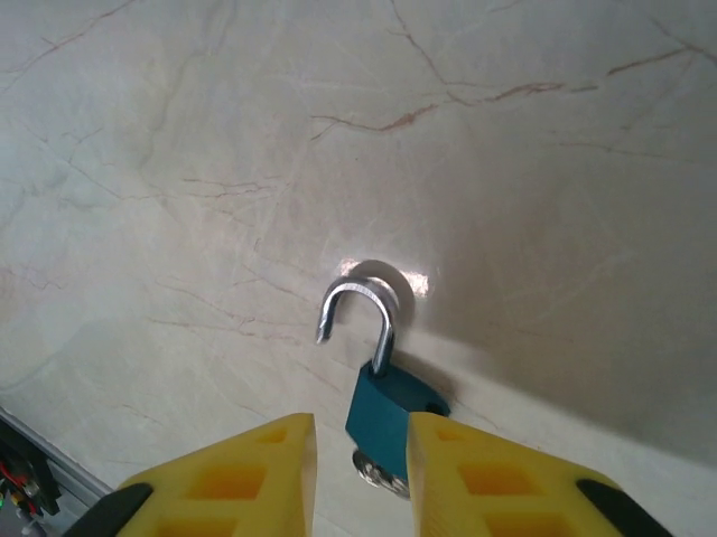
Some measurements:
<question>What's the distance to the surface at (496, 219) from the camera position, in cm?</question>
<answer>Roughly 8.7 cm from the viewpoint.</answer>
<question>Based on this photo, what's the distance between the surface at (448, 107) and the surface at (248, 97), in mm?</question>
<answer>approx 52 mm</answer>
